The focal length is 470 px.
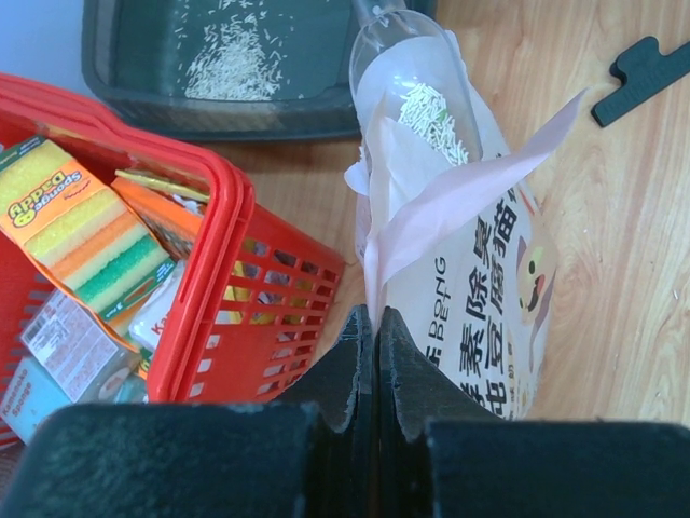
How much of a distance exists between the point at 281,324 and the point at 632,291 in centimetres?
28.5

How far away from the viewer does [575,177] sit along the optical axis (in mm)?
391

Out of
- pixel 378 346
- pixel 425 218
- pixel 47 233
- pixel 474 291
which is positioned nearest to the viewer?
pixel 378 346

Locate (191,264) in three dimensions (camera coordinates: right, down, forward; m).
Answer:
(-0.075, 0.003, 0.235)

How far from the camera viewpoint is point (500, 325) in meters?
0.238

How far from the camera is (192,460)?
3.2 centimetres

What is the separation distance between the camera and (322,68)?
49.7 centimetres

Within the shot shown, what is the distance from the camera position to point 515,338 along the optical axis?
0.257 meters

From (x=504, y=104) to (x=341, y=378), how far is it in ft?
1.315

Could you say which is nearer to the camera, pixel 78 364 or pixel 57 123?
pixel 57 123

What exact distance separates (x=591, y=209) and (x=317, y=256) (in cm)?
23.6

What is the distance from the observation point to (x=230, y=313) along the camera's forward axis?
11.48 inches

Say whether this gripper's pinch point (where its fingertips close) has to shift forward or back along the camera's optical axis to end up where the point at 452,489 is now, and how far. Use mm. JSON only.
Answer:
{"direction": "back", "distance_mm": 118}

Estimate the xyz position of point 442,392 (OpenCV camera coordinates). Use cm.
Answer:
(1.8, 2.4, 8.2)

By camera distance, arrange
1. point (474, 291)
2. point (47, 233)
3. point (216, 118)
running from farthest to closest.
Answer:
point (216, 118) → point (47, 233) → point (474, 291)

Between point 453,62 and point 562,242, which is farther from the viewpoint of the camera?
point 562,242

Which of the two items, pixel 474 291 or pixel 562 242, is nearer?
pixel 474 291

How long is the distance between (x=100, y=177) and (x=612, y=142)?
43.8cm

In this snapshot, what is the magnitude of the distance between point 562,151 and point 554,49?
97 millimetres

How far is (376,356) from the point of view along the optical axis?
4.14 inches

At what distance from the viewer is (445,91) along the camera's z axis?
22.0 centimetres

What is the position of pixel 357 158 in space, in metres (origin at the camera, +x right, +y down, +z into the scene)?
(0.013, -0.102, 0.476)

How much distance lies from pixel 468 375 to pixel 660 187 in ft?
0.933

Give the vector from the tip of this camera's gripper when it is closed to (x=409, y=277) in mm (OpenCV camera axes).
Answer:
(14, -12, 25)

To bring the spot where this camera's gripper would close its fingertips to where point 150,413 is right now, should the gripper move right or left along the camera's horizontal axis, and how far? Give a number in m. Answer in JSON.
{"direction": "left", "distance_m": 0.024}

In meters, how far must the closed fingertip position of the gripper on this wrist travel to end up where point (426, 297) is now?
0.040

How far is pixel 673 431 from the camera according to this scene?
0.031m
